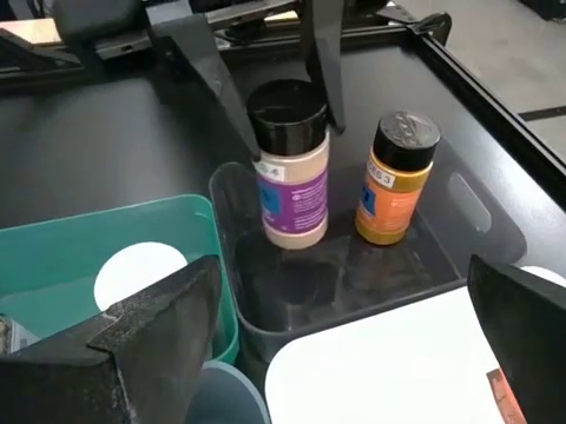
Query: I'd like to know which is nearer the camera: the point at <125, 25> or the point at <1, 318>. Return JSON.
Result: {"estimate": "point at <125, 25>"}
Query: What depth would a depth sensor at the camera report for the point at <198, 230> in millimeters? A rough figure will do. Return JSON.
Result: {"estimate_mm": 308}
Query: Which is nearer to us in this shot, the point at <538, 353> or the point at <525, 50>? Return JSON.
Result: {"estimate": "point at <538, 353>"}
